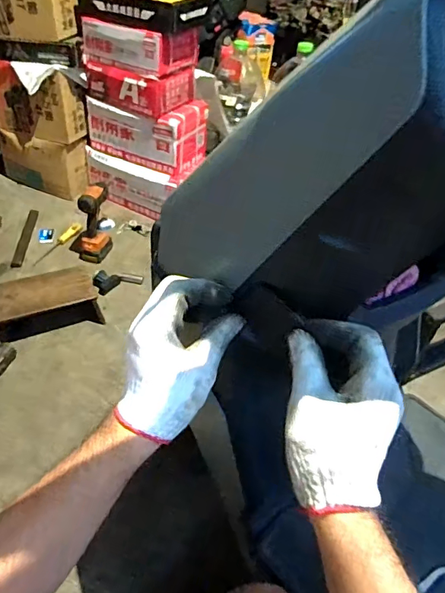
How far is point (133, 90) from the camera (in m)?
1.486
